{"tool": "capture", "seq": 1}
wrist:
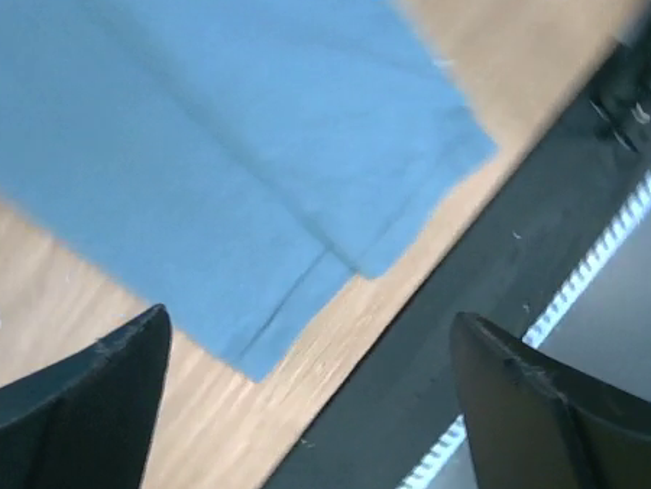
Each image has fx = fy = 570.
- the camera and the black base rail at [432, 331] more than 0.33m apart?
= Yes
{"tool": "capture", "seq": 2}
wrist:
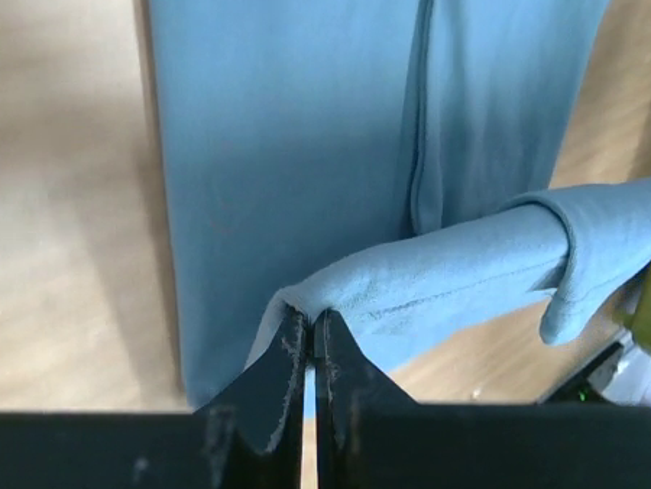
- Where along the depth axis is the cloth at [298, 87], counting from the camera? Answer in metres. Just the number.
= 0.202
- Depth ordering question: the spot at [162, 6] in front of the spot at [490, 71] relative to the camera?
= Yes
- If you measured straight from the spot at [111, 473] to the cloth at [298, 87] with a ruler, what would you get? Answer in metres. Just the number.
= 0.183
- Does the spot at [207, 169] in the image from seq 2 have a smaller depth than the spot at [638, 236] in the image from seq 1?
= Yes
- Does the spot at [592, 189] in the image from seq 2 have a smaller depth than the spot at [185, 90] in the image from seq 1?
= Yes
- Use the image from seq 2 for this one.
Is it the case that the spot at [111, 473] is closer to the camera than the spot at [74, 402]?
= Yes
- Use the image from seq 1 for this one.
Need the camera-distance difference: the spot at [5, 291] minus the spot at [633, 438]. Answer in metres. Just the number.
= 0.252
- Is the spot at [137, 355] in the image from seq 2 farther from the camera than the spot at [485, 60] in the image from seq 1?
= No
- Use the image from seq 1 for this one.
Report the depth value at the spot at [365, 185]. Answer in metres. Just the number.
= 0.374
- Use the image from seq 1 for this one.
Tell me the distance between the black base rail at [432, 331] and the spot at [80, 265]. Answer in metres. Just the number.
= 0.248
